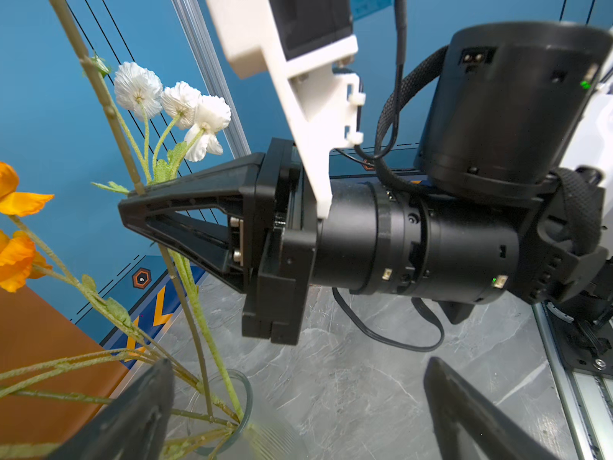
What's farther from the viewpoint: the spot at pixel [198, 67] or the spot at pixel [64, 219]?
The spot at pixel [198, 67].
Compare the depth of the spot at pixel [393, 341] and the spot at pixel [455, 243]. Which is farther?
The spot at pixel [393, 341].
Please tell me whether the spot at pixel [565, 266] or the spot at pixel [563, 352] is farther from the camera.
The spot at pixel [563, 352].
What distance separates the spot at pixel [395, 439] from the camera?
36.0 centimetres.
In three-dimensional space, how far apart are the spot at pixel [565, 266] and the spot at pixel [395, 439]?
33.4 centimetres.
